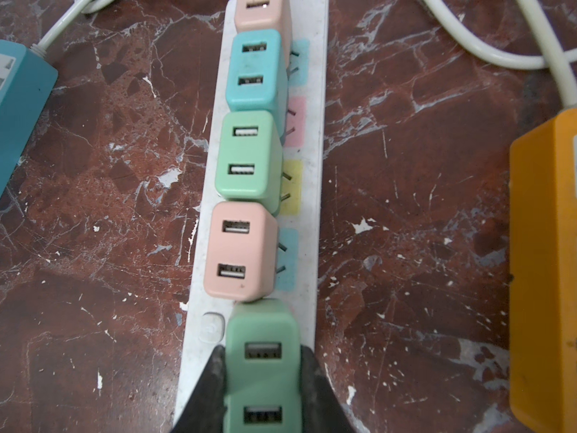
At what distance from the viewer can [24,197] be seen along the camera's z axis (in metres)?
0.207

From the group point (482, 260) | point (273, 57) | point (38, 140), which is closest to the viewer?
point (273, 57)

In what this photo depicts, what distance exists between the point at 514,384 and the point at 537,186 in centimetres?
10.4

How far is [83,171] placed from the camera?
0.677 feet

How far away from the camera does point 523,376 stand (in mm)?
147

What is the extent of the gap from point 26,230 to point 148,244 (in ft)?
0.435

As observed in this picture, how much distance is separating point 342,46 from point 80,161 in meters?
0.253

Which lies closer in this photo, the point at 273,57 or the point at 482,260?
the point at 273,57

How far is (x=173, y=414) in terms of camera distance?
0.163 metres

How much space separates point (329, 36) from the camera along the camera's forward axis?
0.209 m

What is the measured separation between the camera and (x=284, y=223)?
151 millimetres

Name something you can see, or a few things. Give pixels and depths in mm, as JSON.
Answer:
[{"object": "pink plug", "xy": [240, 252], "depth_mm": 104}, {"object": "white strip", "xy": [315, 112], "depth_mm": 164}, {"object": "boxy matte green plug", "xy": [260, 326], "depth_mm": 82}]

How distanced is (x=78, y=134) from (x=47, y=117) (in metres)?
0.049

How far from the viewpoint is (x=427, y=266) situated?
0.555 ft

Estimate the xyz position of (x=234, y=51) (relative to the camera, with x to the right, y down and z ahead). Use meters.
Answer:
(-0.028, -0.079, 0.123)

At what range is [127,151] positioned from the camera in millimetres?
206

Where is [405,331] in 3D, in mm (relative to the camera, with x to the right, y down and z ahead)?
(72, 68, 163)

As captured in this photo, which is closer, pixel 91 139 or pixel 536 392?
pixel 536 392
